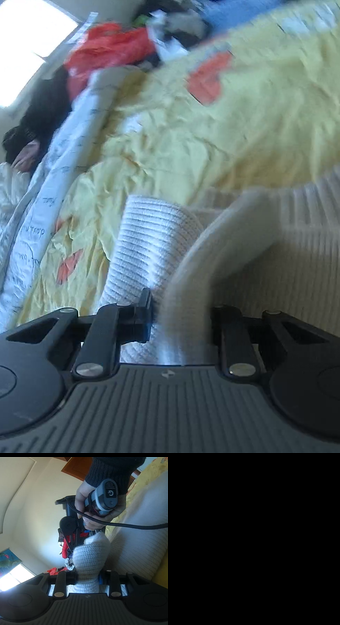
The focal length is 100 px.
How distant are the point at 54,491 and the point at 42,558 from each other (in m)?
2.061

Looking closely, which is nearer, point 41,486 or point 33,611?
point 33,611

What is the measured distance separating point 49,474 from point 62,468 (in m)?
0.409

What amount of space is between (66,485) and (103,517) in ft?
8.190

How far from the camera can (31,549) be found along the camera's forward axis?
285.5 centimetres

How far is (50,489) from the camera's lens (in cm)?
227.6

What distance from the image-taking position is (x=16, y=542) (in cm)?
287.8

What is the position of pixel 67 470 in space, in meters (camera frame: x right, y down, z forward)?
(-0.455, -1.883, 2.061)

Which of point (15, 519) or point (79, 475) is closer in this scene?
point (79, 475)

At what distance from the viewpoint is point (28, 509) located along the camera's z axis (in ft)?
8.192

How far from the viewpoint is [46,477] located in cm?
218.9

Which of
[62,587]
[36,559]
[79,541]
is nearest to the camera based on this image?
[62,587]

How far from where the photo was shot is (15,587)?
0.057 m

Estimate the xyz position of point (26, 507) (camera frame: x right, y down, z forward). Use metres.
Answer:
(-1.769, -1.049, 2.478)

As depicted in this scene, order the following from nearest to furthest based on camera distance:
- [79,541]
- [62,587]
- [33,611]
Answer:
[33,611] → [62,587] → [79,541]

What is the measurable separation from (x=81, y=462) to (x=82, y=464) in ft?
0.217

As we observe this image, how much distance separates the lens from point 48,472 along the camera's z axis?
2.140 metres

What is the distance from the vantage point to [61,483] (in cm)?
219.2

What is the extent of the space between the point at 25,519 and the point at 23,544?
2.721ft

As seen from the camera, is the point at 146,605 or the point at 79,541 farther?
the point at 79,541

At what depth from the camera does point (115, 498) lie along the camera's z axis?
146mm

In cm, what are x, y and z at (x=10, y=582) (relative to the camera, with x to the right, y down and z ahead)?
(-179.6, 98.0, 168.3)

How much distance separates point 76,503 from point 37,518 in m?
2.756
